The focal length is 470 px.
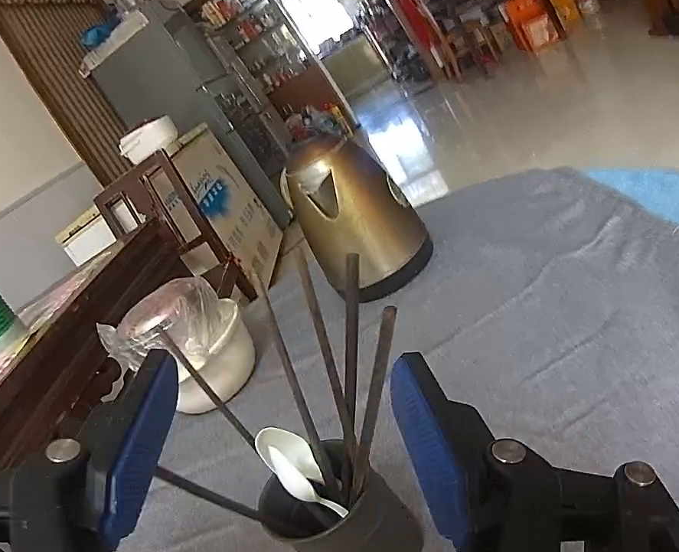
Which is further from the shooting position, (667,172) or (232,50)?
(232,50)

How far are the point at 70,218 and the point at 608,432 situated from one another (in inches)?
93.32

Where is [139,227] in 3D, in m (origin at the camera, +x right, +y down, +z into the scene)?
(-0.438, -0.102, 0.965)

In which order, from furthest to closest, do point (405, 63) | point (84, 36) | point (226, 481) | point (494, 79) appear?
point (405, 63) → point (494, 79) → point (84, 36) → point (226, 481)

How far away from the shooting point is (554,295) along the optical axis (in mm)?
470

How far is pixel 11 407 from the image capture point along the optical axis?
1.690 ft

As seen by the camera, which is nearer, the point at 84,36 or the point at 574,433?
the point at 574,433

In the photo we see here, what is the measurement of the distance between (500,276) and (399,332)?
140 mm

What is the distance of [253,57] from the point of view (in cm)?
419.3

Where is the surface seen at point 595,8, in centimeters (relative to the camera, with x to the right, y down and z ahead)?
(249.2, -236.1, 338.5)

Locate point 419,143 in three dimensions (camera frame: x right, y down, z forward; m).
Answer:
(0.552, -0.879, 3.062)

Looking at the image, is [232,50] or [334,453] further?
[232,50]

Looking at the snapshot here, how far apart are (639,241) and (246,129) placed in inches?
114.25

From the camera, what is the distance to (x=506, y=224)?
62.7 centimetres

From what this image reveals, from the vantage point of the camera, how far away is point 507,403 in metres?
0.398

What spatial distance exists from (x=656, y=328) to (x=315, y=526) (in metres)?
0.328

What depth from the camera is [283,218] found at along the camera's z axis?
9.845 feet

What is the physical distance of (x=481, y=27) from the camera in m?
3.668

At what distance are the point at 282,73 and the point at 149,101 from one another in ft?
6.351

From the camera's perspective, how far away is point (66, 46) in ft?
8.157

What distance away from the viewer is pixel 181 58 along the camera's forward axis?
257.8 centimetres

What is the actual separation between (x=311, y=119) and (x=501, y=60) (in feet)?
5.994

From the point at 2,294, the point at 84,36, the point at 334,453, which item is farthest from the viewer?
the point at 84,36
